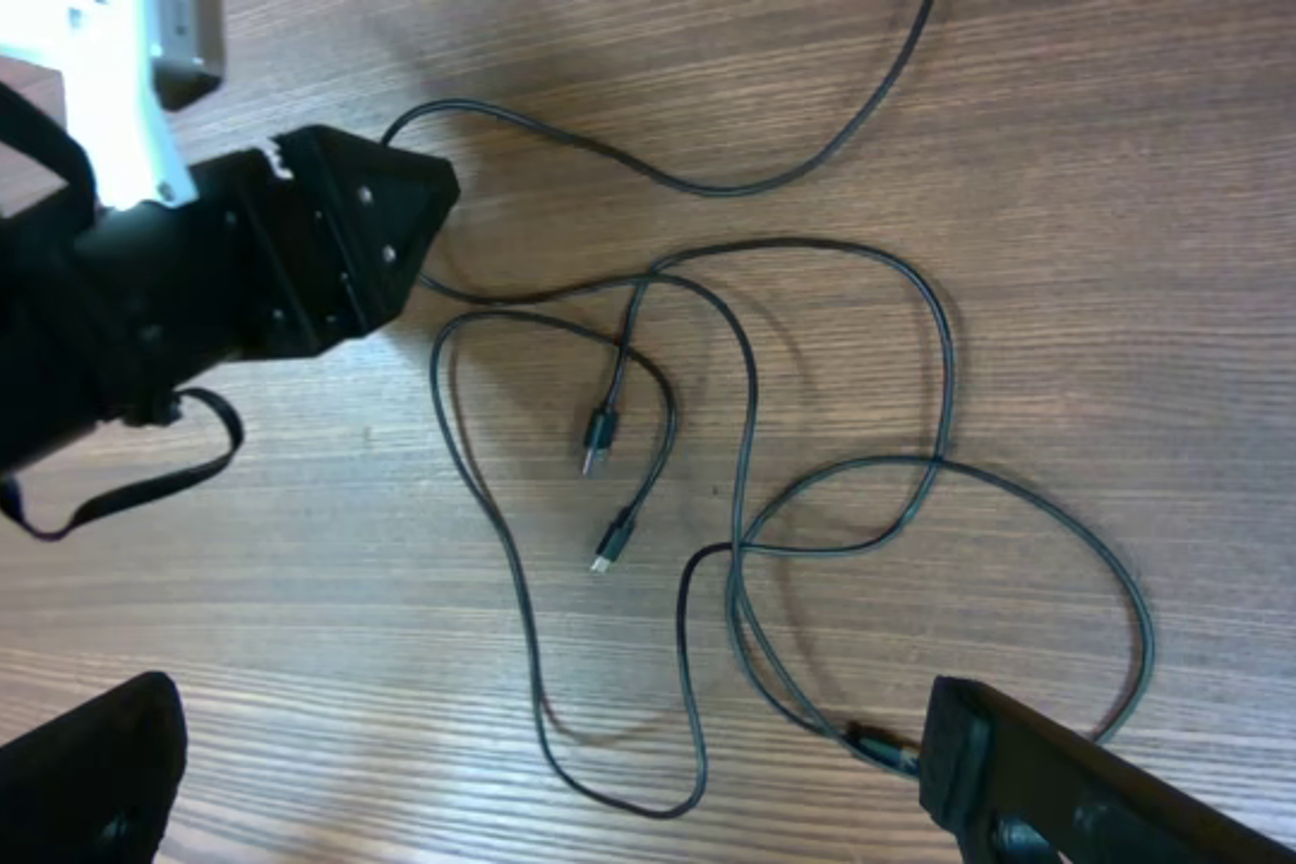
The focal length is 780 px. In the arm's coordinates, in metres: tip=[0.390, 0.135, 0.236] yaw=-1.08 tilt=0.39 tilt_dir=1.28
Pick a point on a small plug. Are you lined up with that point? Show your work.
Small plug: pixel (603, 418)
Going straight down, the gripper lands at: (734, 427)
Gap right in the image ≈ -0.055 m
Gap up in the image ≈ 0.002 m
Image right, in the arm's axes = (cos(yaw), sin(yaw)) = (cos(-1.08), sin(-1.08)) = (0.471, -0.882)
Image up, in the arm's axes = (-sin(yaw), cos(yaw)) = (0.882, 0.471)
Move = gap right × image right + gap up × image up = -0.055 × (0.471, -0.882) + 0.002 × (0.882, 0.471) = (-0.024, 0.049) m
New position = tip + move = (0.390, 0.135) + (-0.024, 0.049) = (0.366, 0.184) m
Distance to move = √((-0.024)² + 0.049²) = 0.055 m
Lined up (within 0.02 m)? 0.055 ≥ 0.02, so no
